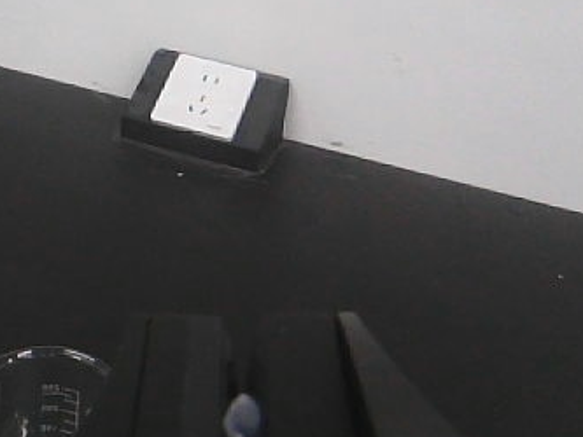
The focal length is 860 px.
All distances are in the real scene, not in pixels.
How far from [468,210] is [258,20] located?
27.2cm

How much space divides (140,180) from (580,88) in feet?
1.329

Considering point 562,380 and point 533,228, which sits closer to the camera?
point 562,380

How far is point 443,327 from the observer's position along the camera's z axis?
2.160 ft

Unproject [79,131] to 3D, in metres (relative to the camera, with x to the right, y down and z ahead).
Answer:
(-0.208, -0.085, 0.832)

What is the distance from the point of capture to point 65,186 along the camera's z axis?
0.744 meters

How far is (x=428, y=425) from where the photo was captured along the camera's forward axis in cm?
9.2

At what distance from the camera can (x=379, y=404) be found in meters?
0.094

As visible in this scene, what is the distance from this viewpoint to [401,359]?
61.9 centimetres

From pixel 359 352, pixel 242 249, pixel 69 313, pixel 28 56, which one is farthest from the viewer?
pixel 28 56

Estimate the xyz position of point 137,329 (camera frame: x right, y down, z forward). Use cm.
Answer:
(-2.0, 1.4, 11.0)

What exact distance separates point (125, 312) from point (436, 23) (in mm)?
397

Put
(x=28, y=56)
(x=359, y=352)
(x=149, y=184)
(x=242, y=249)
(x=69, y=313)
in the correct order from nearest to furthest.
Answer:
1. (x=359, y=352)
2. (x=69, y=313)
3. (x=242, y=249)
4. (x=149, y=184)
5. (x=28, y=56)

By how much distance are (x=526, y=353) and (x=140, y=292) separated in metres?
0.283

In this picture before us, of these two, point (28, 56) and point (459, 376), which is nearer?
point (459, 376)

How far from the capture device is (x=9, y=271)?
627mm

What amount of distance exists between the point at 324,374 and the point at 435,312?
0.582m

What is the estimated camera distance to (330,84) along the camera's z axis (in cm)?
85.0

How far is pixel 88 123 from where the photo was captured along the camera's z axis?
2.799ft

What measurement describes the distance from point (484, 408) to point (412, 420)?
522 millimetres

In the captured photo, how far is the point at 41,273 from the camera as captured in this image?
63.2 centimetres

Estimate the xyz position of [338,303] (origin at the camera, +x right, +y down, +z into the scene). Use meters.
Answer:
(0.035, 0.064, 0.665)

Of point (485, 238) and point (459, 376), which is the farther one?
point (485, 238)
